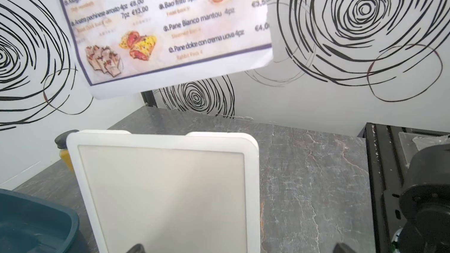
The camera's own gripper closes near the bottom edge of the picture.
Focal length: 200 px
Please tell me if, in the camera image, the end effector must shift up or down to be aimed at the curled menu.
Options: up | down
up
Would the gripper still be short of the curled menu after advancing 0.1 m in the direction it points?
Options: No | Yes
No
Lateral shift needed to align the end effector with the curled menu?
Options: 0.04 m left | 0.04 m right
0.04 m left
